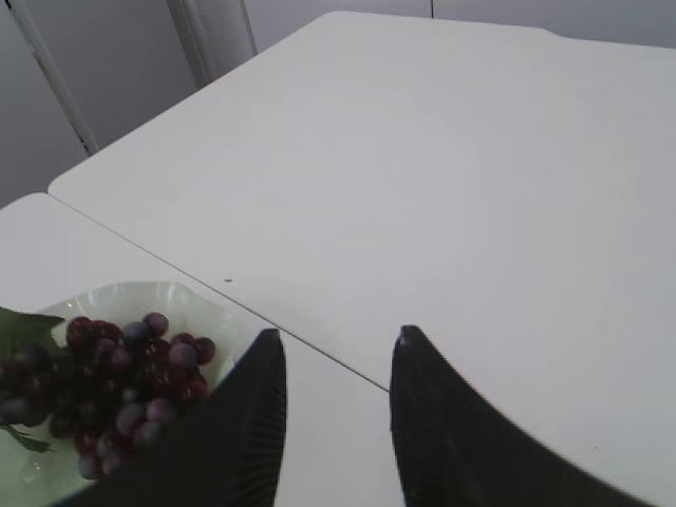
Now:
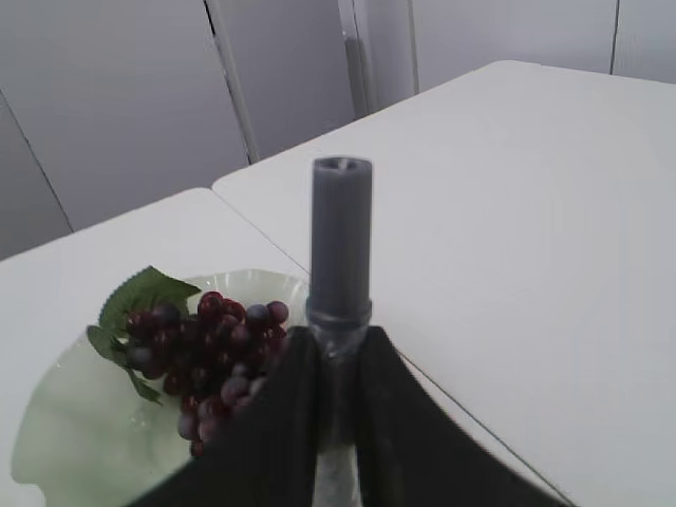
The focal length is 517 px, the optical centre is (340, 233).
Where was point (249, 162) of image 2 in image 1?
[87, 151]
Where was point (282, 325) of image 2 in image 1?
[164, 337]
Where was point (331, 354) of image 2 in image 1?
moved
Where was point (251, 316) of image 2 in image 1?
[129, 336]
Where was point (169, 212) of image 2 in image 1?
[3, 229]
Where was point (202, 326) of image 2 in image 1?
[77, 360]
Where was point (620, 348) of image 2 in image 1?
[475, 284]
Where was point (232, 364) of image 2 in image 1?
[121, 391]
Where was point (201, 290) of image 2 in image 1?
[65, 319]
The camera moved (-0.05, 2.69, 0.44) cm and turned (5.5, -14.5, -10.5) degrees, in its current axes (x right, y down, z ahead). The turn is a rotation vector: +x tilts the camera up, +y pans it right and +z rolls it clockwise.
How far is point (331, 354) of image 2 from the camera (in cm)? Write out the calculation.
Same point in image 1: it moved, so can't triangulate
Estimated depth: about 10.8 cm
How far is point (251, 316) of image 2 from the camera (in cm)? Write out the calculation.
Same point in image 1: (129, 336)
Lens distortion: small
With the camera's turn undone = (129, 336) rotated by (-5.5, 14.5, 10.5) degrees = (248, 352)
Shift in y = 352 - 316 = 36 px
Pixels from centre = 352 - 233 = 119 px
Depth = (focal length * move down - pixels from centre * move ahead) / shift = (517 * 2.69 - 119 * 0.44) / 36 = (1390.73 - 52.36) / 36 = 1338.37 / 36 = 37.2 cm
